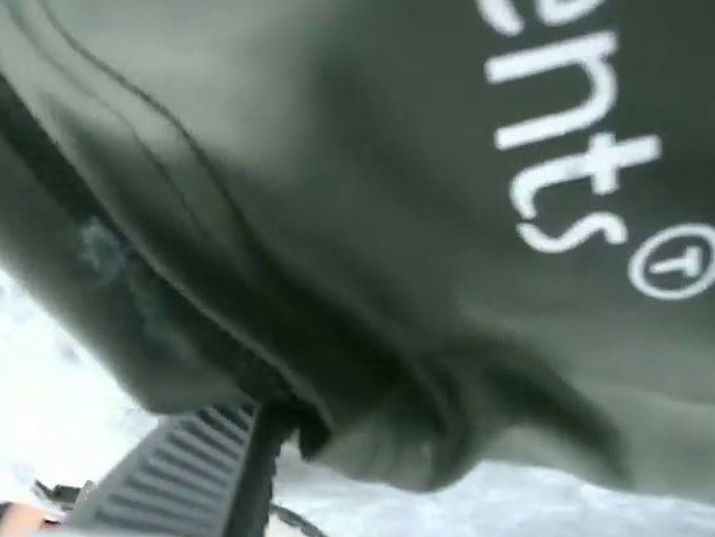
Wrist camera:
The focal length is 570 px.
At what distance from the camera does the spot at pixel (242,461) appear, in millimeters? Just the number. 95
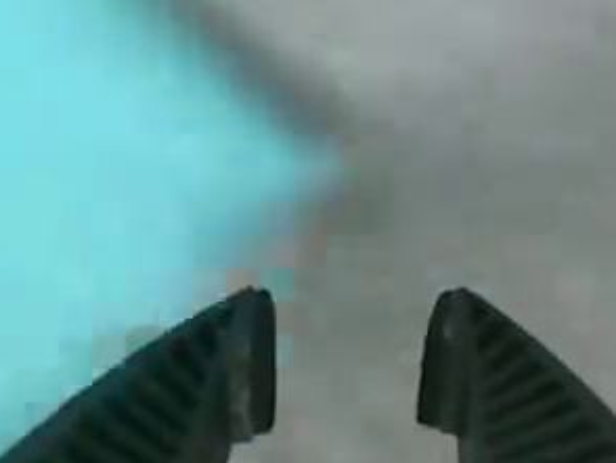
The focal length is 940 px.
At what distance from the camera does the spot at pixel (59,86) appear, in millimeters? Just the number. 127
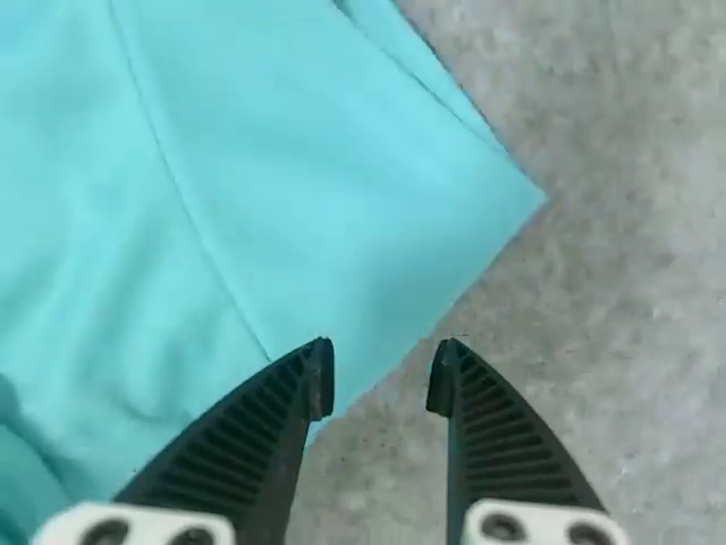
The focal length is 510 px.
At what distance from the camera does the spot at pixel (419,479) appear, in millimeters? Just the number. 187
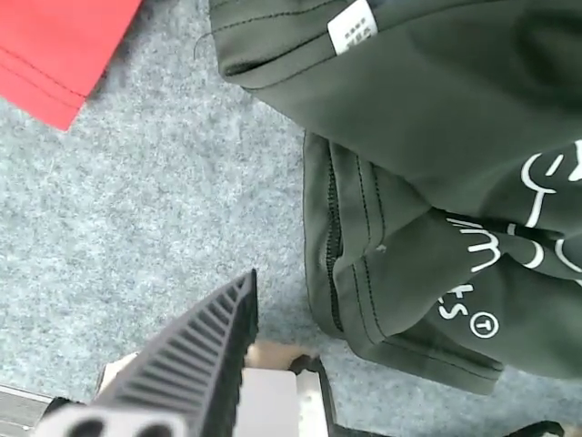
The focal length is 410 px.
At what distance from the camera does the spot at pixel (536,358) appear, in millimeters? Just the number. 189
